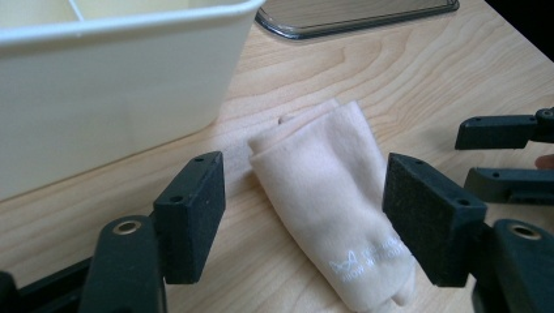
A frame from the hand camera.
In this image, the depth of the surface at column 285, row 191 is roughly 0.126 meters.
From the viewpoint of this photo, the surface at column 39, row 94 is 0.072 meters away.
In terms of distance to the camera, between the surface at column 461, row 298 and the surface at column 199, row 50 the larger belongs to the surface at column 461, row 298.
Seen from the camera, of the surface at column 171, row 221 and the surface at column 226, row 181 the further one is the surface at column 226, row 181.
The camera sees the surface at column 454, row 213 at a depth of 0.061 meters.
